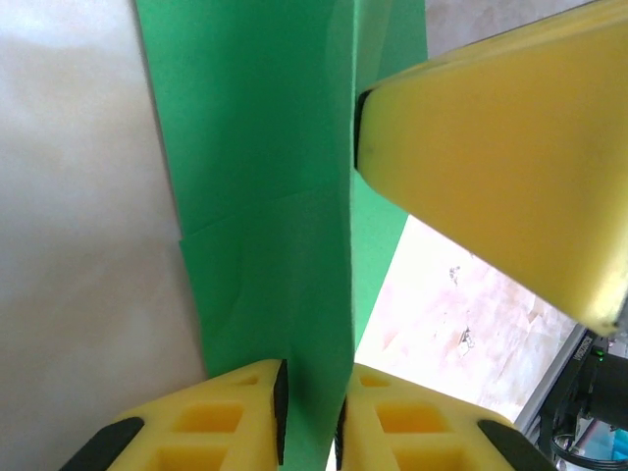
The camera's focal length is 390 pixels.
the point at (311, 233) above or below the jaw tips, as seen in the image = Above.
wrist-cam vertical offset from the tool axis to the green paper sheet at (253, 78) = Up 6.7 centimeters.
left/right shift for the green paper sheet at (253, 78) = Left 1.2 centimeters.
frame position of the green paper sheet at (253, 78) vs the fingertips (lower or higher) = Higher.
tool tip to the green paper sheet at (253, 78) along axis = 1.6 centimeters.
